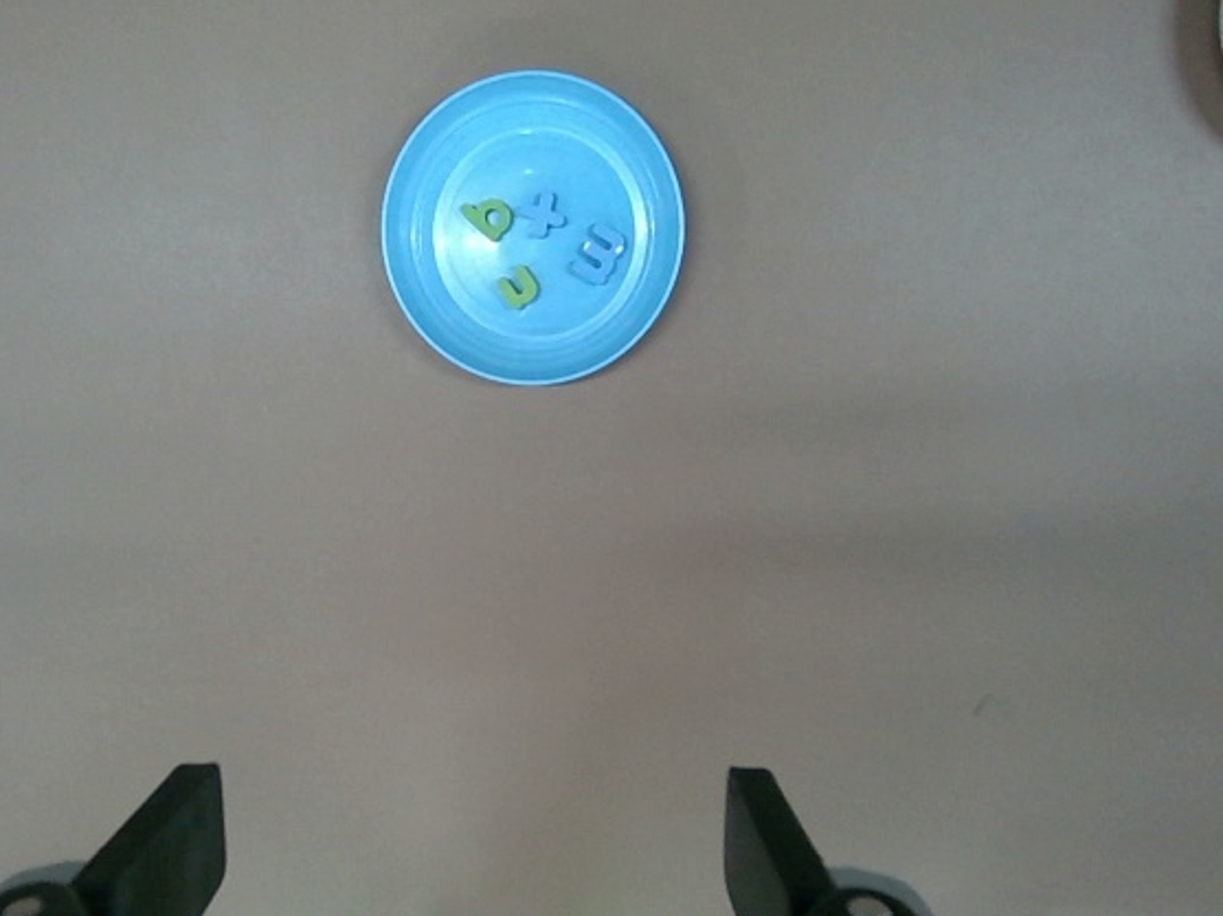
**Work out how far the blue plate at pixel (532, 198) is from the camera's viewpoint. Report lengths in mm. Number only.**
571

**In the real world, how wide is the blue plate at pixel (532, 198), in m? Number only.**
0.198

